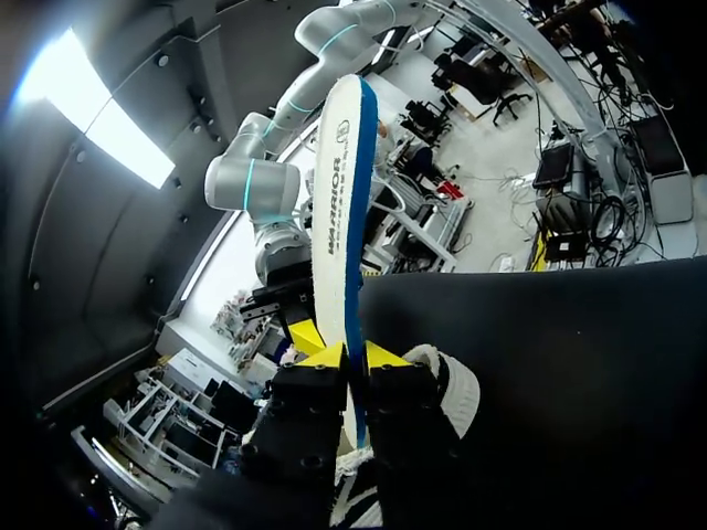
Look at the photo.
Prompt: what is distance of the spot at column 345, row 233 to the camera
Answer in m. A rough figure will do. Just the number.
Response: 0.1

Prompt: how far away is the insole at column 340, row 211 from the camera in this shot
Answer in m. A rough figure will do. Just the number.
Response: 0.1

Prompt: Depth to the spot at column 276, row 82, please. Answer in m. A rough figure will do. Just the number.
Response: 3.1

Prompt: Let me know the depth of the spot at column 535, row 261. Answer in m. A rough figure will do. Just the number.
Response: 0.9

